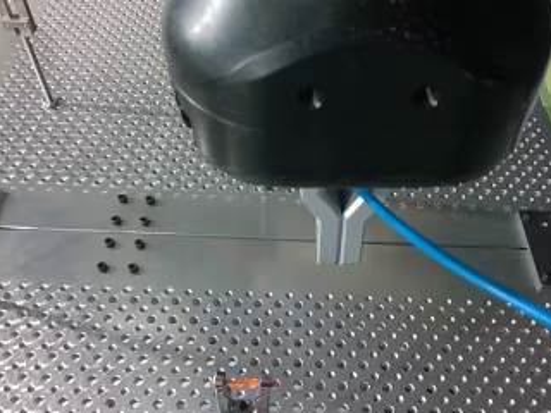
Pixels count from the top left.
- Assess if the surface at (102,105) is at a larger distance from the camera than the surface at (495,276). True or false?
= true
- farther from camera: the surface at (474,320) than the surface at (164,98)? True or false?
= false
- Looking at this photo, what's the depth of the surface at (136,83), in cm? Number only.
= 72.5
